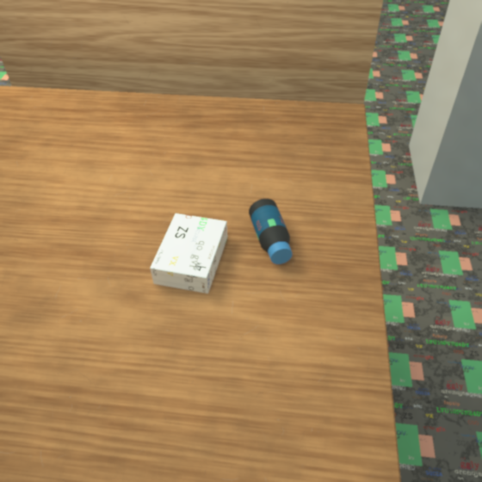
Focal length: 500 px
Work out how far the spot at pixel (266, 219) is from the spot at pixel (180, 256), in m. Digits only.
0.129
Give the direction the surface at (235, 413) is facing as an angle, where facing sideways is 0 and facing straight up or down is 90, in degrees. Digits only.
90
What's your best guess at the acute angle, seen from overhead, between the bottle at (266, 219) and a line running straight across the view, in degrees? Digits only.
76
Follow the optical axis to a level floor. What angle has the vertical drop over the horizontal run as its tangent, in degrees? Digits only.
47
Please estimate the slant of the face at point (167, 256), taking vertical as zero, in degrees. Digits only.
90
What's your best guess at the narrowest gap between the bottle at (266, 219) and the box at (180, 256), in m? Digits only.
0.037
